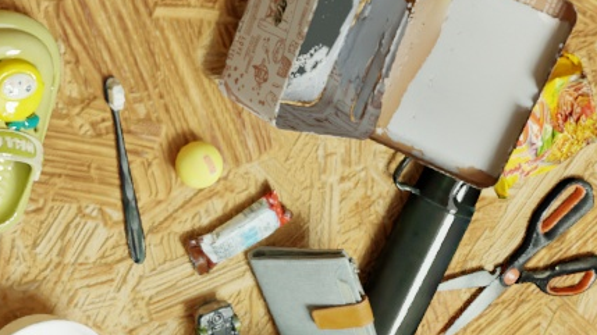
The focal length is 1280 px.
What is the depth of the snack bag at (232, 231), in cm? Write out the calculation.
Opposite edges: (191, 262), (282, 203)
Real size across the line of sight ~ 9.8 cm
Apparent size = sqrt((282 - 191)**2 + (262 - 203)**2) = 108 px
Depth = focal length * real size / apparent size = 1280 * 9.8 / 108 = 116.1 cm
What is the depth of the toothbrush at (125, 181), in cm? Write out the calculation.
Opposite edges: (111, 75), (140, 263)
Real size across the line of sight ~ 16.2 cm
Apparent size = sqrt((140 - 111)**2 + (263 - 75)**2) = 190 px
Depth = focal length * real size / apparent size = 1280 * 16.2 / 190 = 109.1 cm
